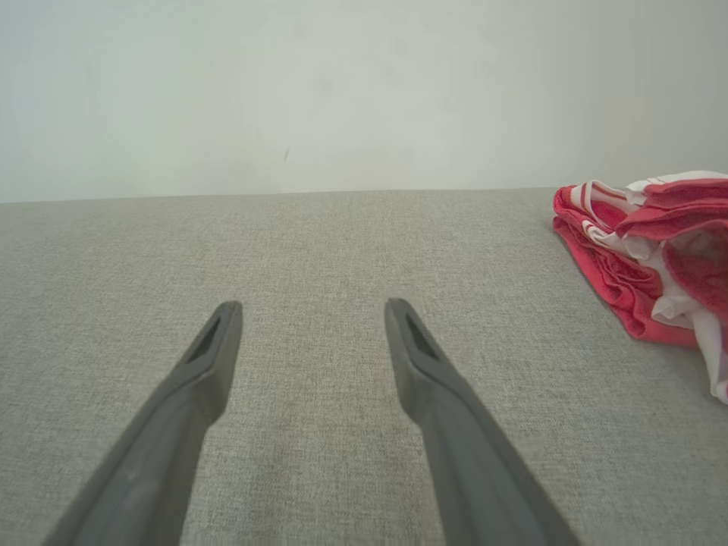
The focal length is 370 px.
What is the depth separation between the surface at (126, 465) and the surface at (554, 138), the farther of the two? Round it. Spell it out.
Twenty inches.
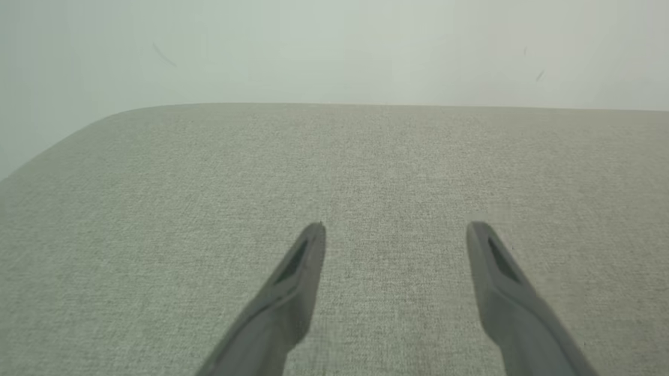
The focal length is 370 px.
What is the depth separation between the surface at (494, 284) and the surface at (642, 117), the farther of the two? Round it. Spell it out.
Eleven inches.
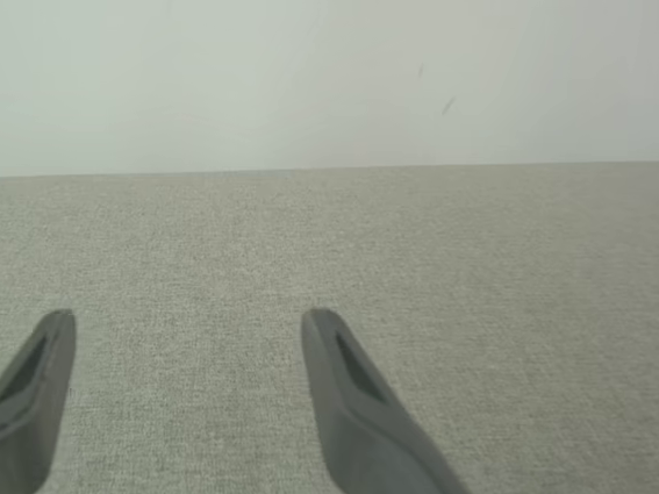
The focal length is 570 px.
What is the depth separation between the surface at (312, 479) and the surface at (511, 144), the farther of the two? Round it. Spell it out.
Nineteen inches.
